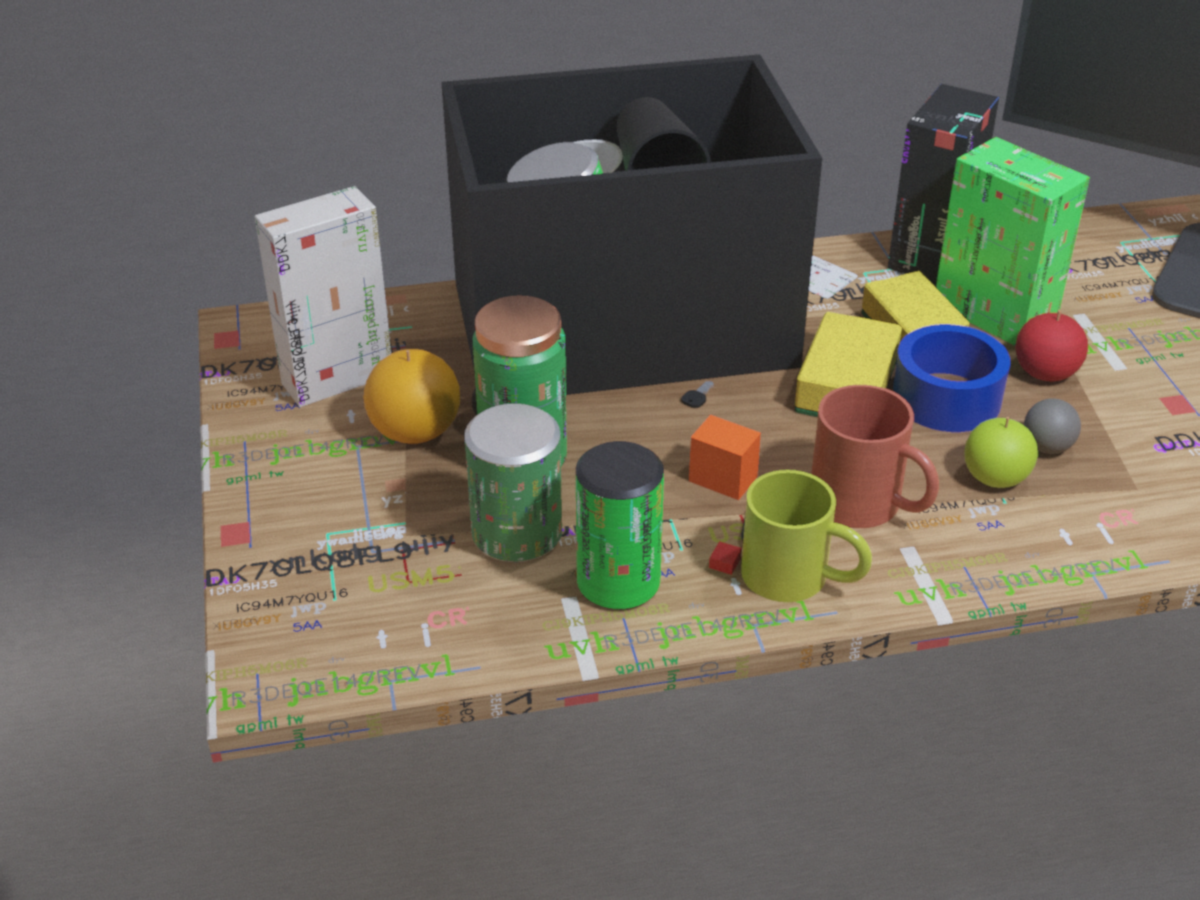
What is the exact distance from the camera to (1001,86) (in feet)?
12.11

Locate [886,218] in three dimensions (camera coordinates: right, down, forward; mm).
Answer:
(588, -475, 3240)

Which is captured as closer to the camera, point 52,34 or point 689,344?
point 689,344

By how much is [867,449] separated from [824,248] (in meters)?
0.44

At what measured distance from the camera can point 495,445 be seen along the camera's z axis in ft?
3.97

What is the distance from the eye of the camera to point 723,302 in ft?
4.61

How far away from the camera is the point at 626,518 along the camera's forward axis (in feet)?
3.81

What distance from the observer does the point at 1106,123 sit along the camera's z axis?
5.082 feet

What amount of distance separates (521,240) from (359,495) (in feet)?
0.83

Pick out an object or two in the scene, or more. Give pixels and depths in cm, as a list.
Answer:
- can (619, 524): 116.6 cm
- block (724, 457): 130.7 cm

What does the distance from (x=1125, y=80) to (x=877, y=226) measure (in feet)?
5.59

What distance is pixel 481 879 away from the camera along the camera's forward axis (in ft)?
6.59

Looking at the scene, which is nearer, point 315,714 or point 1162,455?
point 315,714

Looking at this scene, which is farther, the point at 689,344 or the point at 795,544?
the point at 689,344

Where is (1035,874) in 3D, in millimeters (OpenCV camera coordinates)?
(555, 541, 2013)

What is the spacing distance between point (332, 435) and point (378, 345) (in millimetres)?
98

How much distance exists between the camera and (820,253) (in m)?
1.62

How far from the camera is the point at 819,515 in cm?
124.3
